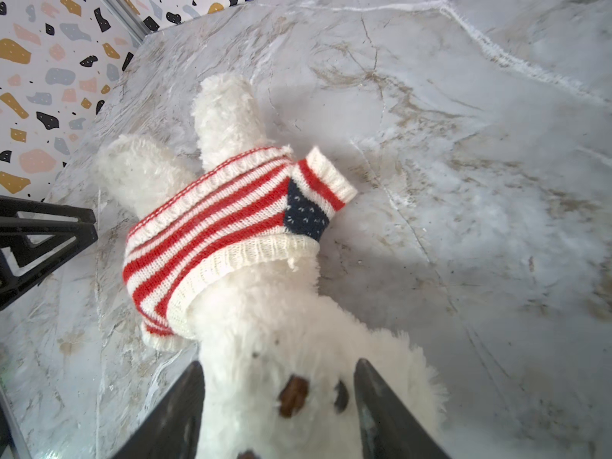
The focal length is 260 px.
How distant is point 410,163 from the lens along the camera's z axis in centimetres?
23.2

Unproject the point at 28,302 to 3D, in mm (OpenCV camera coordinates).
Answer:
(-460, 113, 382)

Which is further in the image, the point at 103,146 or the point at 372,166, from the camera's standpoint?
the point at 103,146

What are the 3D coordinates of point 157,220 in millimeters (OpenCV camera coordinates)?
(-110, -6, 180)

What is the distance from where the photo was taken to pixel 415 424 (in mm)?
69

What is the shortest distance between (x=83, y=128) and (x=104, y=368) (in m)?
0.61

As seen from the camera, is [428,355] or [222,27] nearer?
[428,355]

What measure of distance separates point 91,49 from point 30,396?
27.62 inches

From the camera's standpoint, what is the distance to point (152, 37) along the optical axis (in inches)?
23.77

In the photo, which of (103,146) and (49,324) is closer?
(49,324)

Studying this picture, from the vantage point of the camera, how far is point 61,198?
18.71 inches

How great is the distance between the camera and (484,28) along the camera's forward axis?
0.842ft

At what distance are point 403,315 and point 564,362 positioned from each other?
8.0cm

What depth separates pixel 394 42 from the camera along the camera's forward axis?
29.2 cm

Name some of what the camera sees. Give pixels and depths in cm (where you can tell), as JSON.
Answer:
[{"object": "black bead eye", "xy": [342, 395]}, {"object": "brown stitched nose", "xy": [292, 395], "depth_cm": 10.7}]

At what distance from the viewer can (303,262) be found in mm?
166

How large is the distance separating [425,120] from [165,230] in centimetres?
23.6

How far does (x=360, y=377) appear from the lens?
3.55 inches
